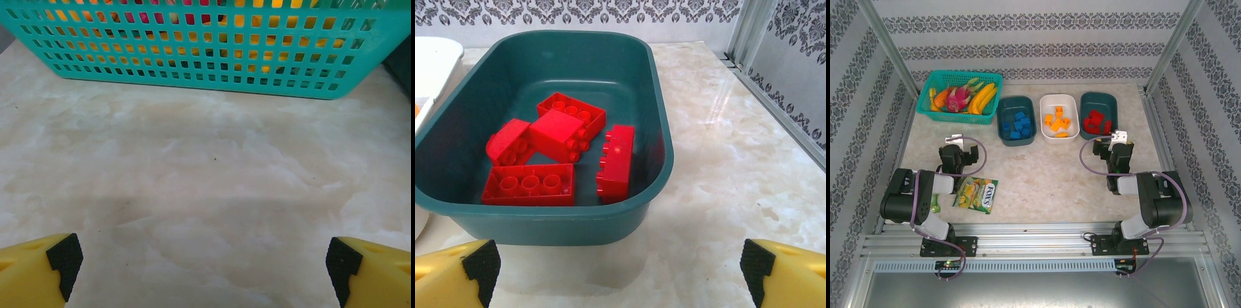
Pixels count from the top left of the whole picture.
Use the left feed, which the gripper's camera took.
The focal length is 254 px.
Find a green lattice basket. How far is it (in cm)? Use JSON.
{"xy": [205, 57], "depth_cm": 19.5}
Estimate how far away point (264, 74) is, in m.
0.200
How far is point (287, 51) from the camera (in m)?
0.174
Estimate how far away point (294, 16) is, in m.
0.155
